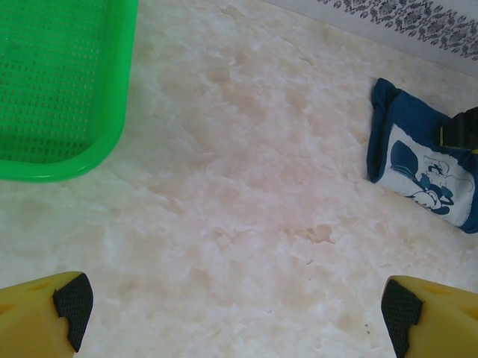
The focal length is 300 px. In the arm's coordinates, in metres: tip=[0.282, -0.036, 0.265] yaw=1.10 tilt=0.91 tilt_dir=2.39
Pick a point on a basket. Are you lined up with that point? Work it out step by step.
Basket: pixel (67, 48)
Spot straight below the gripper: (155, 301)
Error right in the image ≈ -0.146 m
Error up in the image ≈ 0.299 m
Image right, in the arm's axes = (cos(yaw), sin(yaw)) = (cos(1.10), sin(1.10)) = (0.454, 0.891)
Image up, in the arm's axes = (-sin(yaw), cos(yaw)) = (-0.891, 0.454)
Move = error right × image right + error up × image up = -0.146 × (0.454, 0.891) + 0.299 × (-0.891, 0.454) = (-0.333, 0.006) m
Goal = tip + move = (0.282, -0.036) + (-0.333, 0.006) = (-0.051, -0.030) m
Distance to move = √((-0.333)² + 0.006²) = 0.333 m
Lined up (within 0.02 m)? 0.333 ≥ 0.02, so no
